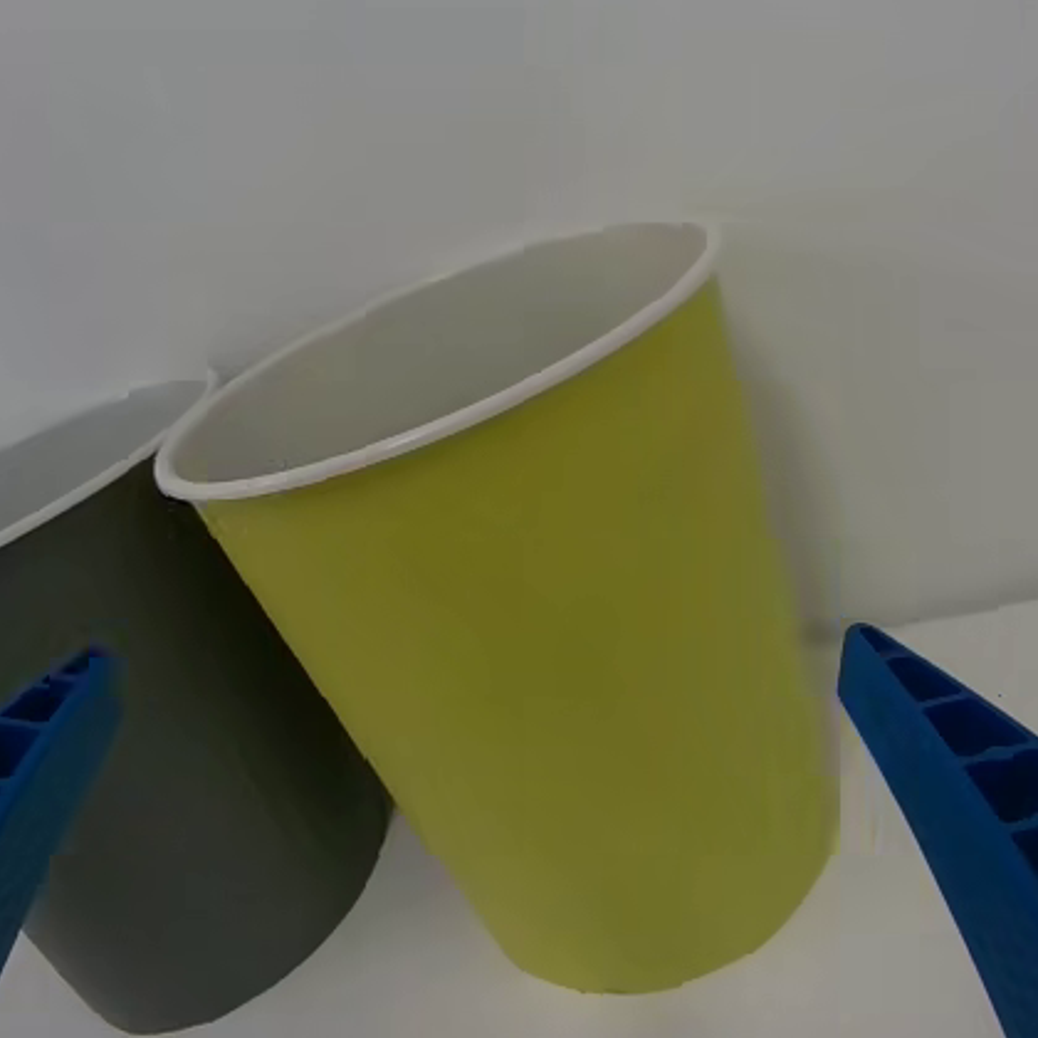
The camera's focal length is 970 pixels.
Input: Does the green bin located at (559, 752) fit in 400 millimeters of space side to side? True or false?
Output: true
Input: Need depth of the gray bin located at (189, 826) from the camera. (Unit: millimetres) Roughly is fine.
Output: 372 millimeters
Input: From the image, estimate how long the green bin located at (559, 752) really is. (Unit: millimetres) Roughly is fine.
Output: 282 millimeters
